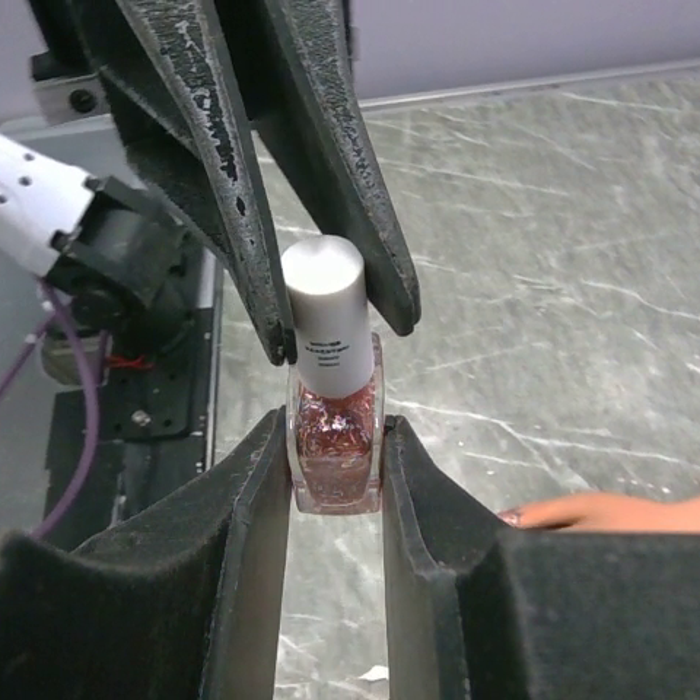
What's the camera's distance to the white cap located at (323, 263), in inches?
4.4 inches
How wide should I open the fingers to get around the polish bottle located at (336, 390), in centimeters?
1.9 centimeters
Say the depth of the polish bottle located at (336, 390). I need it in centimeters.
12.6 centimeters
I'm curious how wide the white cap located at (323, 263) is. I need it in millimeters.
13 millimeters
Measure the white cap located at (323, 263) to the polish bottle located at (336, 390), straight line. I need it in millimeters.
28 millimeters
